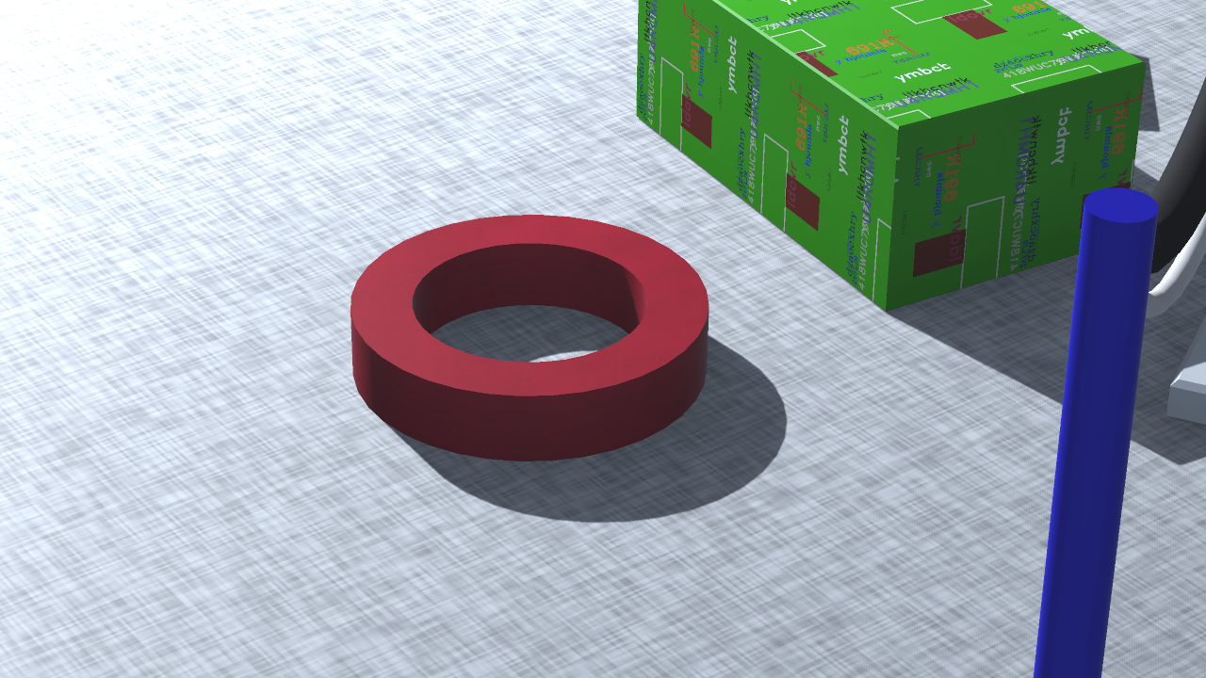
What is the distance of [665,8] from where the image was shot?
1.077m

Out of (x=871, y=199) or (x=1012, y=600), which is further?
(x=871, y=199)

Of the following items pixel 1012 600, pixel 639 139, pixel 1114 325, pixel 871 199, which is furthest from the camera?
pixel 639 139

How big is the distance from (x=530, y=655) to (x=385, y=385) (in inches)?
5.12

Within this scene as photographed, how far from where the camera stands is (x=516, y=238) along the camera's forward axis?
98.8 cm

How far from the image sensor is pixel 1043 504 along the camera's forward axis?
2.949 ft

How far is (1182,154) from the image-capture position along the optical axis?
71.5 centimetres

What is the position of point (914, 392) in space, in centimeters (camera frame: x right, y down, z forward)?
(10.1, 1.7, 95.3)

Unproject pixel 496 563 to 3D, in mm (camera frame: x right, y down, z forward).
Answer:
(-32, 66, 869)

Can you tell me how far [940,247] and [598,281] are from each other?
11.6 centimetres

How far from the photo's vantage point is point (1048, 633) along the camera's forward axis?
69.2 cm

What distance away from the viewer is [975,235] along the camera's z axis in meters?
1.001

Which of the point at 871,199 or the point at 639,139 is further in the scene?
the point at 639,139

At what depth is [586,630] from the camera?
0.842 meters

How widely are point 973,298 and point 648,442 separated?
144 mm

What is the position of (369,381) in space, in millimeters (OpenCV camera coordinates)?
(-74, 14, 935)

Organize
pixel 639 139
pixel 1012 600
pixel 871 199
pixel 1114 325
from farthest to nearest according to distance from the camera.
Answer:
pixel 639 139 → pixel 871 199 → pixel 1012 600 → pixel 1114 325

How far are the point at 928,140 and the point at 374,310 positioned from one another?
19.0 cm

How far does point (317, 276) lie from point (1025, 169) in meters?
0.244

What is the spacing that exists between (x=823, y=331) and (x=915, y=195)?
55 mm

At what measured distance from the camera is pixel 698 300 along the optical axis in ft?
3.131

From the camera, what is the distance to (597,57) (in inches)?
45.80

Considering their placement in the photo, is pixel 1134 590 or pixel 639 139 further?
pixel 639 139
